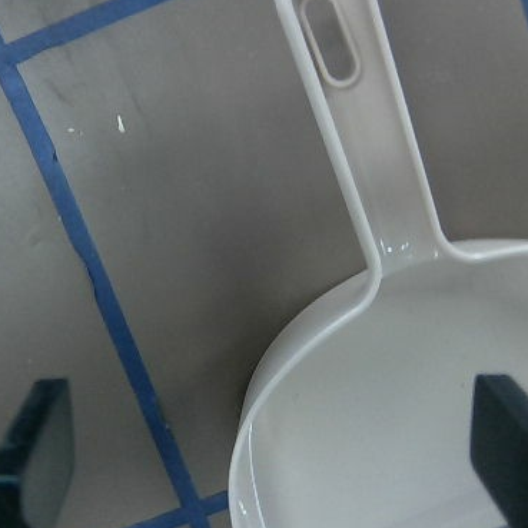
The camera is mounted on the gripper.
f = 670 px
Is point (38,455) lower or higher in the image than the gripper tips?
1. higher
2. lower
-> 2. lower
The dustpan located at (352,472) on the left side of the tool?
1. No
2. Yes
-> 1. No
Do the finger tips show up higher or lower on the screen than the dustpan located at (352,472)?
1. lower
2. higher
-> 2. higher
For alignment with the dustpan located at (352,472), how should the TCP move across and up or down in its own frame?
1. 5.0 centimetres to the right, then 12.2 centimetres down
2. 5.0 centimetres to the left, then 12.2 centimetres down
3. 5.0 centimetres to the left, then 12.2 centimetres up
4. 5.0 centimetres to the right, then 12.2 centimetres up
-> 1. 5.0 centimetres to the right, then 12.2 centimetres down
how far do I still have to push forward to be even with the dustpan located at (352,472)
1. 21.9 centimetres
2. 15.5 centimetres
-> 2. 15.5 centimetres
